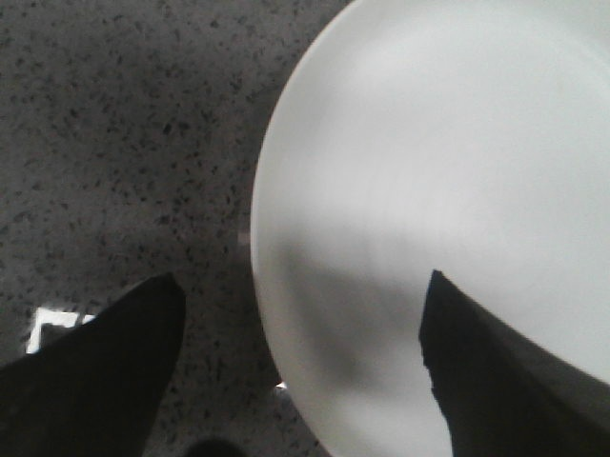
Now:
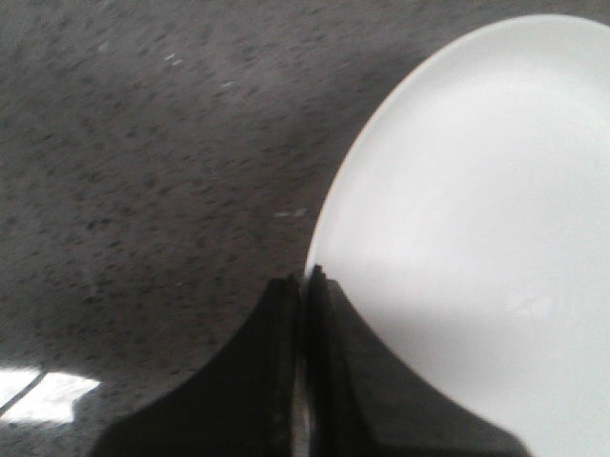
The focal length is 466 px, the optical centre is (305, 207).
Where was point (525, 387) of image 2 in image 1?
out of view
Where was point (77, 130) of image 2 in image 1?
[175, 18]
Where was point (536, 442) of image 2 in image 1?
out of view
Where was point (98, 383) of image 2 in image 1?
hidden
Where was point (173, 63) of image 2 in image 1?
out of view
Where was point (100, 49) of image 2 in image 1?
out of view
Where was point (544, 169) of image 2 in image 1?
out of view
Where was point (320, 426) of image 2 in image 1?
on the gripper
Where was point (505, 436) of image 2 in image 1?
on the gripper
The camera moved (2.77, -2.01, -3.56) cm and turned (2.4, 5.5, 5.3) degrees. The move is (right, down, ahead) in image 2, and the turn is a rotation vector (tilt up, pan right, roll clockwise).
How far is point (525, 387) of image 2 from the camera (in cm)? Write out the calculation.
In image 1: out of view, so can't triangulate
Depth by eye ≈ 17.4 cm
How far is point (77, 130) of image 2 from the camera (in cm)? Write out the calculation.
In image 1: (175, 18)
Lens distortion: small
Without the rotation = (175, 18) rotated by (-2.4, -5.5, -5.3) degrees = (111, 49)
Disparity in y = 49 − 130 = -81 px
Pixels from centre = 49 − 207 = -158 px
Depth = (focal length × move down − pixels from centre × move ahead) ÷ disparity = (466 × (-2.01) − (-158) × (-3.56)) ÷ (-81) = (-936.66 − 562.48) ÷ (-81) = -1499.14 ÷ (-81) = 18.5 cm
